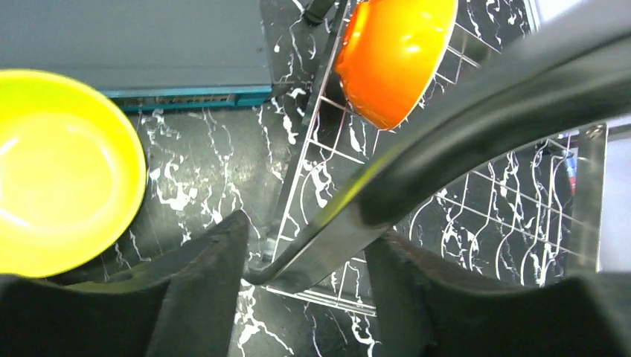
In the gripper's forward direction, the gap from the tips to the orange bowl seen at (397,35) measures 5 in.
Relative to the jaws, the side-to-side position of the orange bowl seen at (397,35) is 2 in right.
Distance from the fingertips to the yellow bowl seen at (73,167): 7 in.
